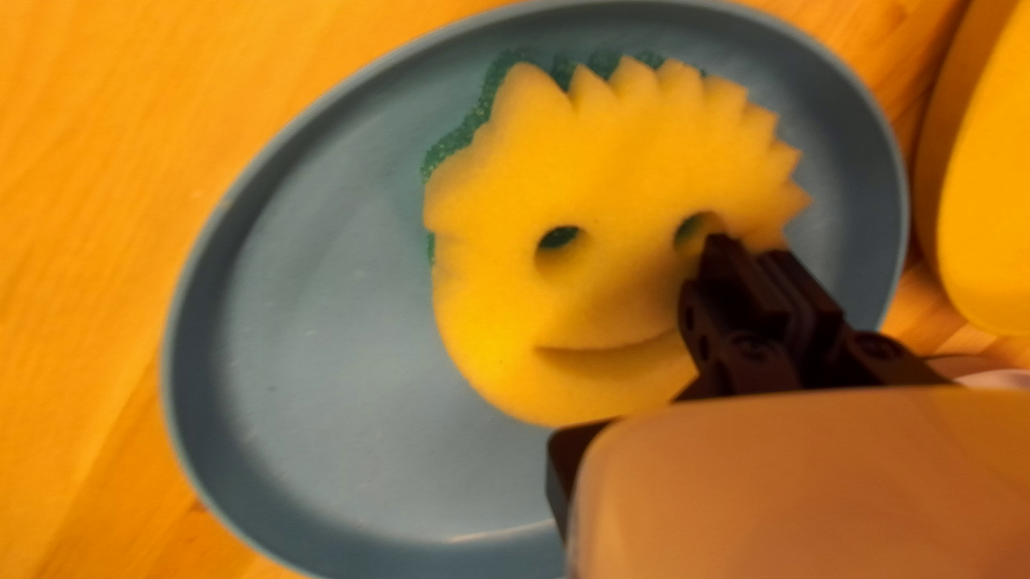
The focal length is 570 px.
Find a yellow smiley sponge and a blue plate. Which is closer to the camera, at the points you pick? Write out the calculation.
Yellow smiley sponge: pixel (602, 165), depth ≈ 12.9 cm
Blue plate: pixel (355, 463), depth ≈ 21.6 cm
Depths: 12.9 < 21.6
Closer: yellow smiley sponge
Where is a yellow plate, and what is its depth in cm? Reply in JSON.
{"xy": [971, 187], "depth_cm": 22.4}
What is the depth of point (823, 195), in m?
0.20
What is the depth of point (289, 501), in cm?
21.0
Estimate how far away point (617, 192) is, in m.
0.13
